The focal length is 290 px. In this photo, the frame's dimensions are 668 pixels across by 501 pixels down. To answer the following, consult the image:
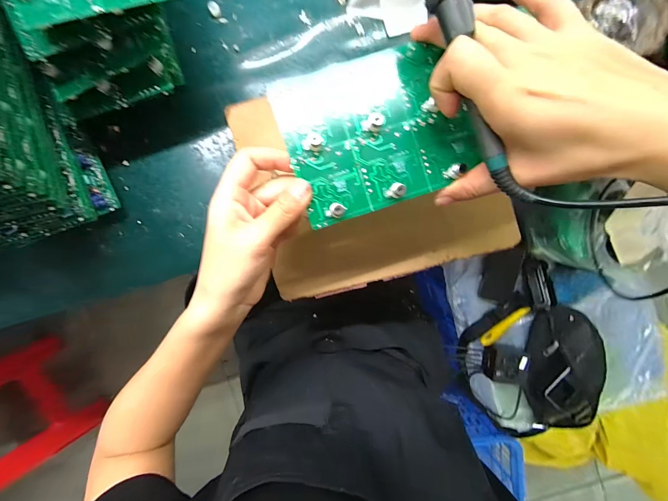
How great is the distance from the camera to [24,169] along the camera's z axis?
22.0cm

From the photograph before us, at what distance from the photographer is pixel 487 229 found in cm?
30.6

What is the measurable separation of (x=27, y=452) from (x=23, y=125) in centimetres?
118.0

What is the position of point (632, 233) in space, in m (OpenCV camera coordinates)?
(0.598, -0.034, 0.589)

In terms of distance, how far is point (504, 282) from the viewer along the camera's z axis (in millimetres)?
687

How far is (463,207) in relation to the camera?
30.9 centimetres

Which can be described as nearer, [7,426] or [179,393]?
[179,393]

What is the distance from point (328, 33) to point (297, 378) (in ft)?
1.378

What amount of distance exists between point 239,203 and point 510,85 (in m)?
0.177

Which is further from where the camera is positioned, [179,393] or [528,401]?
[528,401]

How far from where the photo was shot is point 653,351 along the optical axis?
727 mm

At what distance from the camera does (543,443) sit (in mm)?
1006

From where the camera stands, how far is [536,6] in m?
0.181

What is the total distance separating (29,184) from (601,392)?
1.061 metres

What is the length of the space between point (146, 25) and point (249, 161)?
0.494ft

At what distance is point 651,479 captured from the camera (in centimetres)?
90.1

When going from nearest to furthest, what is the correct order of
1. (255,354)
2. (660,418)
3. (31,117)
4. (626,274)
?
(31,117) → (255,354) → (626,274) → (660,418)

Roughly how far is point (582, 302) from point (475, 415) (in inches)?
17.61

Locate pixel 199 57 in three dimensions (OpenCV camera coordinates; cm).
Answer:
(-14.6, -21.0, 31.9)

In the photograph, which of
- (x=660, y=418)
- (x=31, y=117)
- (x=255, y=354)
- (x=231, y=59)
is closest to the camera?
(x=31, y=117)

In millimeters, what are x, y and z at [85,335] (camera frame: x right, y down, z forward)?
(-849, 292, 1003)

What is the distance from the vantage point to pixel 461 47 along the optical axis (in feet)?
0.514

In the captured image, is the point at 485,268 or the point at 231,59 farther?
the point at 485,268
